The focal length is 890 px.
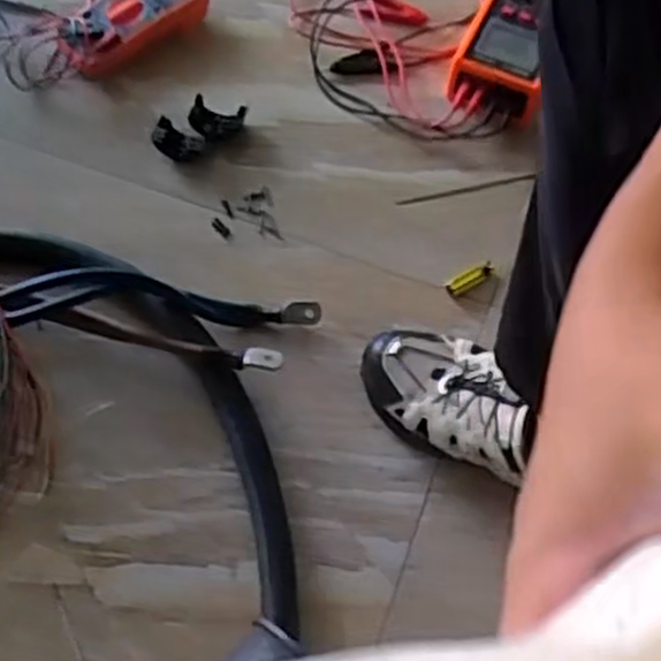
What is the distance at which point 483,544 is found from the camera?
0.771 metres

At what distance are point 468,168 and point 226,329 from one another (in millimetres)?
328

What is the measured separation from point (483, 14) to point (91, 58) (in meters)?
0.446

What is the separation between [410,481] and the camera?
79.5 cm

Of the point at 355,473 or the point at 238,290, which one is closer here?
the point at 355,473

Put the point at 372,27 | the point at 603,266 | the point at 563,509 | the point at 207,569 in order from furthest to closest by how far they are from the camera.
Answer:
the point at 372,27
the point at 207,569
the point at 603,266
the point at 563,509

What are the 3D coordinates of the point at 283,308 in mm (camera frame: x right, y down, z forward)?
(-45, -22, 863)

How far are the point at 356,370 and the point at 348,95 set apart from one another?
350mm

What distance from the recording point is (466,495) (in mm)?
797

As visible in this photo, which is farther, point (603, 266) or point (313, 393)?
point (313, 393)

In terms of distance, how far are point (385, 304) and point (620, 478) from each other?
663mm

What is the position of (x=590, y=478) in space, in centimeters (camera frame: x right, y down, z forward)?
(6.9, 4.0, 23.9)

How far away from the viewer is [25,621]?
72.6 centimetres

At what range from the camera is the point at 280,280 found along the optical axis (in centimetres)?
89.4

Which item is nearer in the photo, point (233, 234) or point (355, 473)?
point (355, 473)

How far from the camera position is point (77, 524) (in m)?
0.768

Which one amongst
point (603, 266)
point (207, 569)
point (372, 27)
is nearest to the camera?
point (603, 266)

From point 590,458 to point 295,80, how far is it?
0.869 m

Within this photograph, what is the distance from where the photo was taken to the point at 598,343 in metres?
0.257

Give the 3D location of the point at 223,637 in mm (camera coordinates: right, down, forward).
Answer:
(-87, 251, 726)

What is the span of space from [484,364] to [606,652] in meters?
0.624

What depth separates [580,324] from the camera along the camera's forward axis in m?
0.265

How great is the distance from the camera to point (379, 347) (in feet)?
2.650
